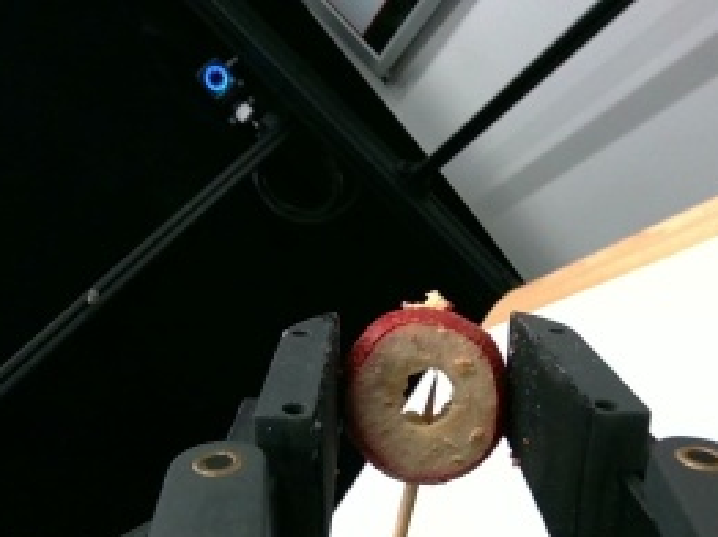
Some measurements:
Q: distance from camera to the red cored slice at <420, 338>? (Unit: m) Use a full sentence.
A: The z-distance from the camera to the red cored slice at <420, 338> is 0.098 m.
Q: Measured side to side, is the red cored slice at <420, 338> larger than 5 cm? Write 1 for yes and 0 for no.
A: 0
